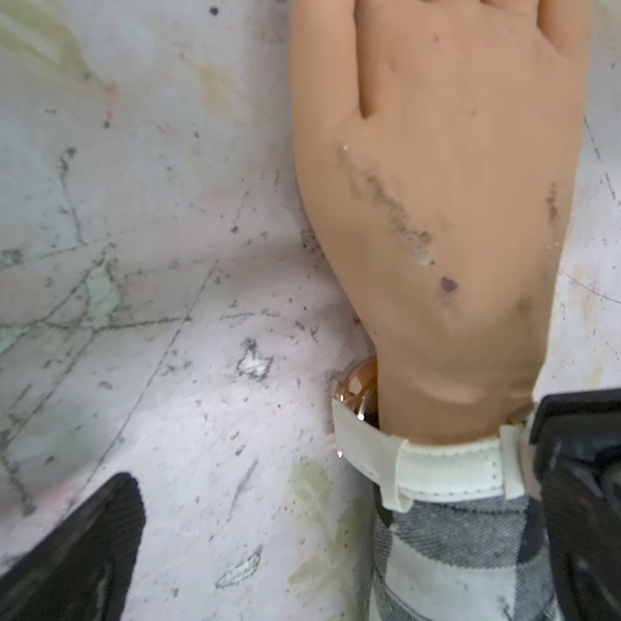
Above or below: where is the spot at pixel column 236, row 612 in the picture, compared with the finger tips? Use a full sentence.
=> In the picture, the spot at pixel column 236, row 612 is below the finger tips.
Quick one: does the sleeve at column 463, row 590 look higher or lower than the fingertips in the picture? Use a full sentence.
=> In the picture, the sleeve at column 463, row 590 appears lower than the fingertips.
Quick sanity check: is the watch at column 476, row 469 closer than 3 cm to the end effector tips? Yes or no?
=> no
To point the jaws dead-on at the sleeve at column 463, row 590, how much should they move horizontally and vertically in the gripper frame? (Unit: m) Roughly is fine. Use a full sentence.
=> It's 0.03 m to the right and 0.05 m down in the gripper's frame.
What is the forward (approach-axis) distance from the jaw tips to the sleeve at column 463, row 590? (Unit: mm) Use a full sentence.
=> Only counting the approach direction, the sleeve at column 463, row 590 is forward of the fingertip plane by 8 mm.
